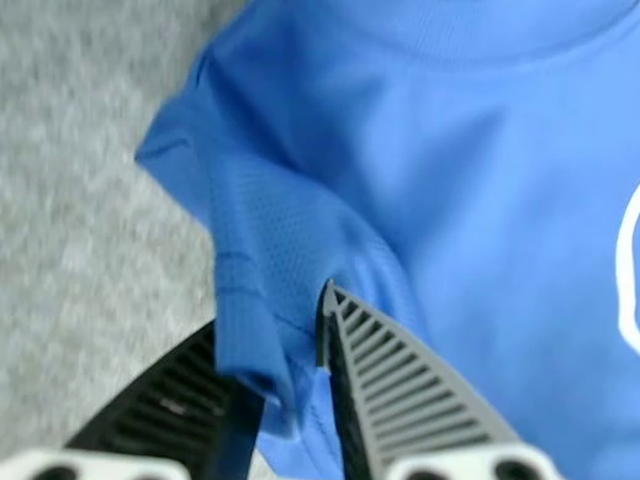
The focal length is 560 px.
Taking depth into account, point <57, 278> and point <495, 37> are one hundred forty-six millimetres apart.
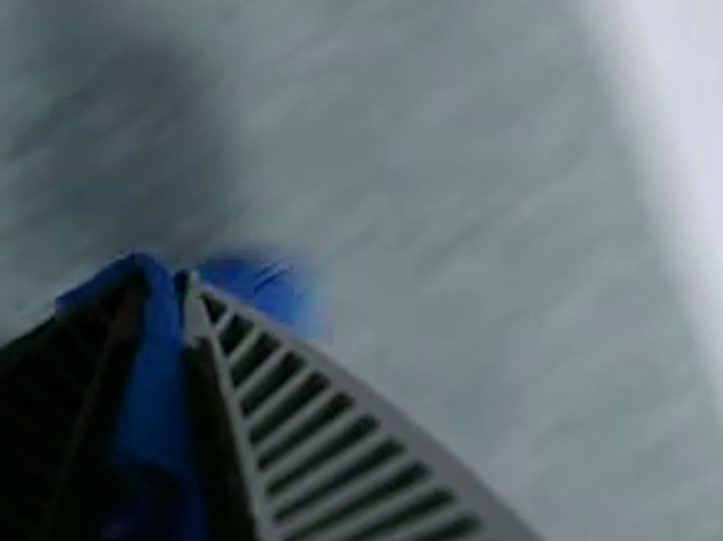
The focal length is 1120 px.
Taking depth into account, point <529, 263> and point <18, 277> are one hundred fifty-five millimetres apart.
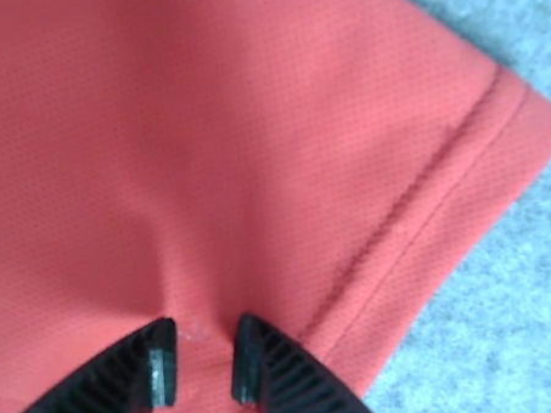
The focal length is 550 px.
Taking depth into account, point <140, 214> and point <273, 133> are thirty-six millimetres apart.
